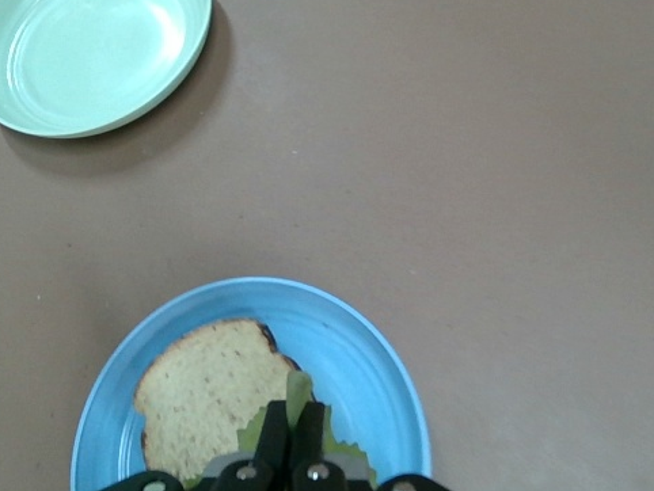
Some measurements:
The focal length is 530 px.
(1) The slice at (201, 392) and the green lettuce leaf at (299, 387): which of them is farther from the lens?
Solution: The slice.
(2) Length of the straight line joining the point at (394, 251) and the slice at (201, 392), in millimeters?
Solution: Around 142 millimeters.
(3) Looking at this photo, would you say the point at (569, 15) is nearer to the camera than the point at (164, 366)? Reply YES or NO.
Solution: NO.
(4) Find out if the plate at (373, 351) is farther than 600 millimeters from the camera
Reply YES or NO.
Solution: NO.
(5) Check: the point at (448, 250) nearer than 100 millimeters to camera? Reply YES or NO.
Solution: NO.
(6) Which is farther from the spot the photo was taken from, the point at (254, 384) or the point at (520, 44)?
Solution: The point at (520, 44).
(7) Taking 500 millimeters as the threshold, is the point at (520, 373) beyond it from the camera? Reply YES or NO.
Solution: NO.
